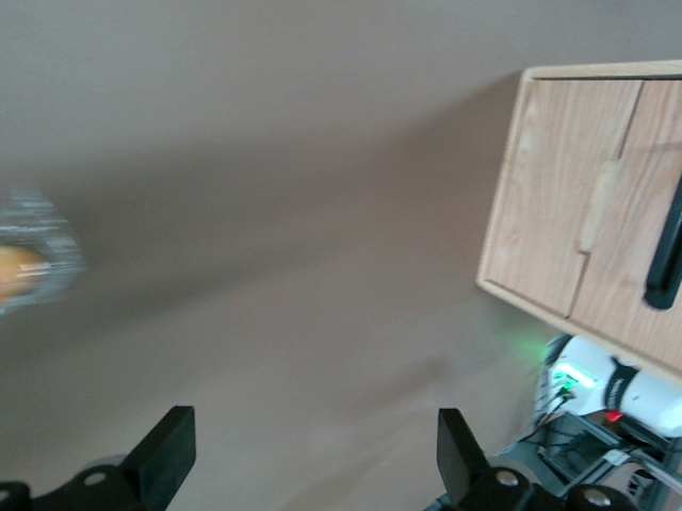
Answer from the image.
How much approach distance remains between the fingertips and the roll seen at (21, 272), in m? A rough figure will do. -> Approximately 0.19 m.
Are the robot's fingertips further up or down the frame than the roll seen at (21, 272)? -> Down.
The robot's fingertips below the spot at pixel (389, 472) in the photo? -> No.
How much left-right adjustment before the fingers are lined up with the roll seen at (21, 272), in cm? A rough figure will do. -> 26 cm left.
